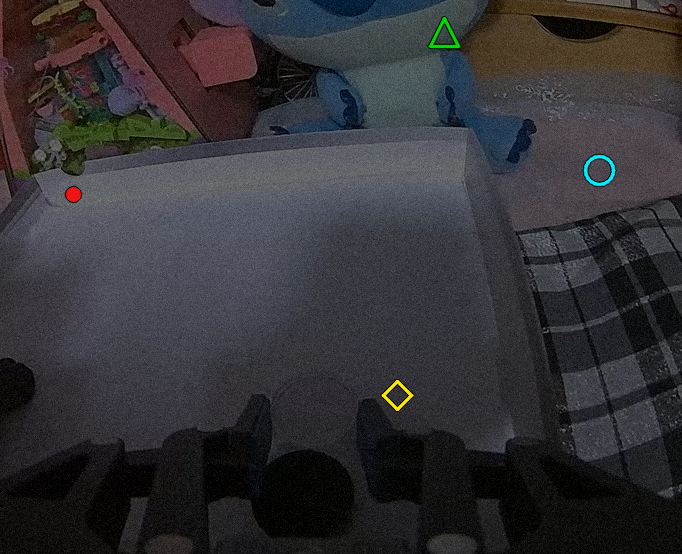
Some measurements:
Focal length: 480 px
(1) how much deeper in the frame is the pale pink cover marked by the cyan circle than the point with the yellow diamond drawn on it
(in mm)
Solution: The distance from the camera to the pale pink cover marked by the cyan circle exceeds that to the point with the yellow diamond drawn on it by 92 mm.
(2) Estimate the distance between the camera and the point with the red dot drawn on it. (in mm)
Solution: Along the camera's viewing axis, the point with the red dot drawn on it is 295 mm out.
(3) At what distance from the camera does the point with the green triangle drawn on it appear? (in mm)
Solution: In this image, the depth of the point with the green triangle drawn on it is roughly 237 mm.
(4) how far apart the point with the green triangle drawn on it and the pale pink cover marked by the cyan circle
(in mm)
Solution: The real-world distance between the point with the green triangle drawn on it and the pale pink cover marked by the cyan circle is approximately 130 mm.
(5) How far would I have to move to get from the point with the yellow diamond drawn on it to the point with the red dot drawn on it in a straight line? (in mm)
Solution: Between the point with the yellow diamond drawn on it and the point with the red dot drawn on it, the distance is 257 mm.
